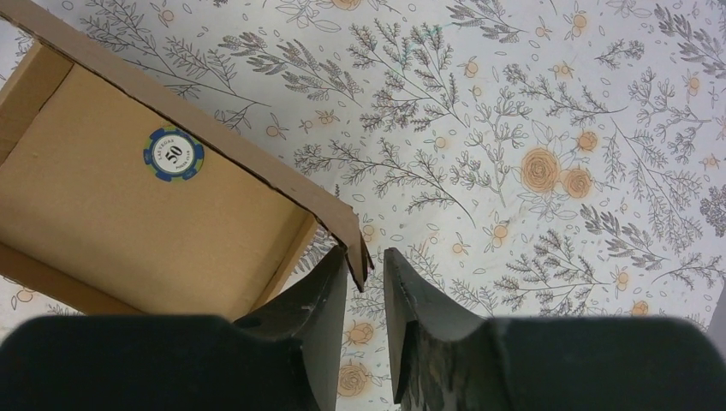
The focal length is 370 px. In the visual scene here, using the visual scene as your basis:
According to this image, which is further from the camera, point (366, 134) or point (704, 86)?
point (704, 86)

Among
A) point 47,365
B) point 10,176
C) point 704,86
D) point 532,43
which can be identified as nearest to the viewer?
point 47,365

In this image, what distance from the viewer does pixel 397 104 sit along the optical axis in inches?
11.75

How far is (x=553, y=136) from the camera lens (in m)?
0.329

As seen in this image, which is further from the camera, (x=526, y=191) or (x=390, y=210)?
(x=526, y=191)

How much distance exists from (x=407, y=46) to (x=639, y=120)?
0.775 ft

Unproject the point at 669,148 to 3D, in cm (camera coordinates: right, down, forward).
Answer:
(29.4, -5.9, 35.5)

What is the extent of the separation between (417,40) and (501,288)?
0.222 meters

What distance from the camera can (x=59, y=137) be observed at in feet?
0.817

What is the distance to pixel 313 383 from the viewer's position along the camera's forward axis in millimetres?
69

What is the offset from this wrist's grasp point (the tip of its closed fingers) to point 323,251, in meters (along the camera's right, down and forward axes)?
(-0.033, 0.014, 0.142)

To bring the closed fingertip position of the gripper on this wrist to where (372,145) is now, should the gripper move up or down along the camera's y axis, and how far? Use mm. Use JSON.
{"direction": "up", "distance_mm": 70}

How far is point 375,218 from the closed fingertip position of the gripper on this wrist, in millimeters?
150

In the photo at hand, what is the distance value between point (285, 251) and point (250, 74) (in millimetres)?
135

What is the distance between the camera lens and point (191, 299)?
271 mm

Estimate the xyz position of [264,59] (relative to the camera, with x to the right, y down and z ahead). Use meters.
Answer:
(-0.077, -0.113, 0.276)

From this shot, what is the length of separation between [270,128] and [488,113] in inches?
7.11

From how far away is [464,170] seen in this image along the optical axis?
0.313 metres

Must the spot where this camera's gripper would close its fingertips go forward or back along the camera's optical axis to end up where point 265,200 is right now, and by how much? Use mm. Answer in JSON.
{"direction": "forward", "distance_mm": 130}

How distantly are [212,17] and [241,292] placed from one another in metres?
0.203

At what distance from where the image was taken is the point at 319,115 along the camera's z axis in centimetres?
28.6

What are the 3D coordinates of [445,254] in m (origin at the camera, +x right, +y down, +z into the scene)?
(0.067, 0.038, 0.312)

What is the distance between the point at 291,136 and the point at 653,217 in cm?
34.8

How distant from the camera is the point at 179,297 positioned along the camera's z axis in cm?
26.9

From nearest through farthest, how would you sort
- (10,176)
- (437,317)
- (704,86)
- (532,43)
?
(437,317) → (10,176) → (532,43) → (704,86)

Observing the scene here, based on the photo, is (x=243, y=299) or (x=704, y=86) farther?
(x=704, y=86)

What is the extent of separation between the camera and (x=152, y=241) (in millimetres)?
264
